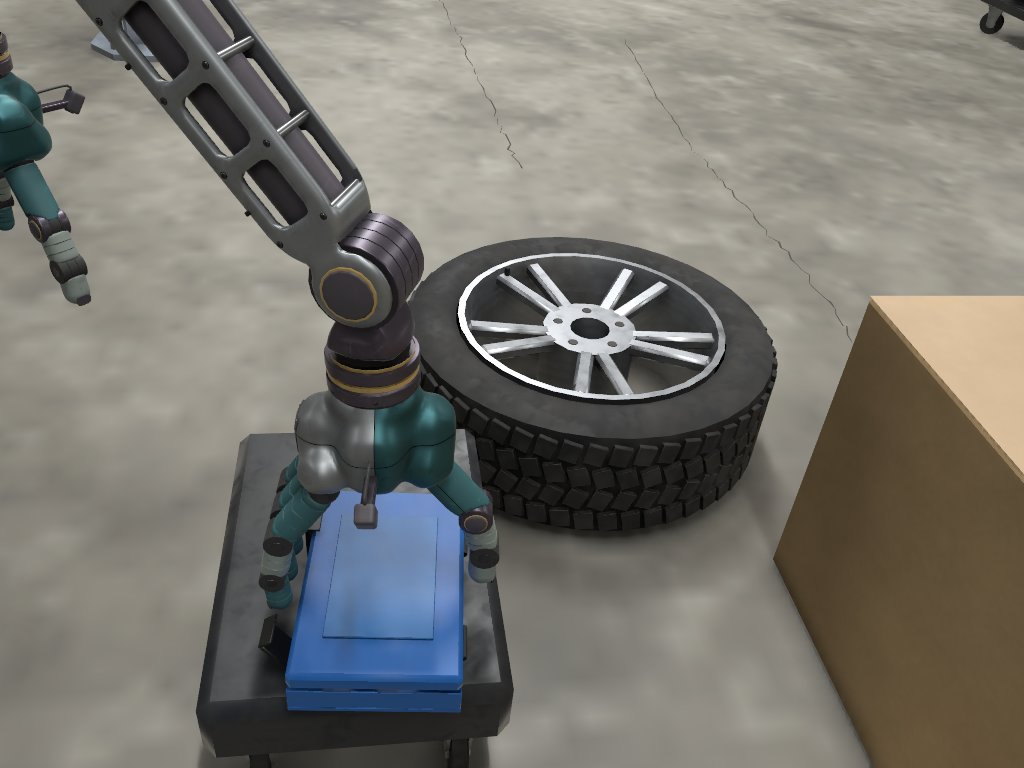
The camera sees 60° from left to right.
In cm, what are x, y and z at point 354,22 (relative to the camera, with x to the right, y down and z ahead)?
(-62.0, -142.3, 350.9)

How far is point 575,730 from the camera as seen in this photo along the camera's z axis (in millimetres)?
1108

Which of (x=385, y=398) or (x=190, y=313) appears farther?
(x=190, y=313)

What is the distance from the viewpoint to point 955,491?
36.79 inches

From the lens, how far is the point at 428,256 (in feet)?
6.711

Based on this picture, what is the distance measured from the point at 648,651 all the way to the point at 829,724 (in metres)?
0.244

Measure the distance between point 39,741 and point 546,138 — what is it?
212.0 cm

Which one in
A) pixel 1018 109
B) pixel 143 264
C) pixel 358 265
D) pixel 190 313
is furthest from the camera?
pixel 1018 109

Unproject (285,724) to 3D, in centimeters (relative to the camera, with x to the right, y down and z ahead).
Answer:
(-22.7, 34.1, 89.3)

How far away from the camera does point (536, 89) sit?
3.044 metres

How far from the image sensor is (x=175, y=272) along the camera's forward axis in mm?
1899

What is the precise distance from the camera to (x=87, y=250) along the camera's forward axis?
1.942 meters

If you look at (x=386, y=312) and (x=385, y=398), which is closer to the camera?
(x=386, y=312)

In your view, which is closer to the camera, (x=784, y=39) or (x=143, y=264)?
(x=143, y=264)

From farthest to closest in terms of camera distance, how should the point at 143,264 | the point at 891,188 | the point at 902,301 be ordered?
the point at 891,188 > the point at 143,264 > the point at 902,301

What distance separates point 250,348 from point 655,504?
835 millimetres

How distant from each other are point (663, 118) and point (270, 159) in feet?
8.062

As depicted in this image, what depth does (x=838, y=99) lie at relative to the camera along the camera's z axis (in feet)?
10.599

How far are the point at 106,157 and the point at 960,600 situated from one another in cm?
222.6

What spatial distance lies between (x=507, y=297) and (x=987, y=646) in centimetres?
99.8

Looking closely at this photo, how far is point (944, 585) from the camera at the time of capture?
95.5 cm

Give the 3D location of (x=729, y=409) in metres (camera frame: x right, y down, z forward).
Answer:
(0.325, 0.038, 1.331)

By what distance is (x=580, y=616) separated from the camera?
1.252m
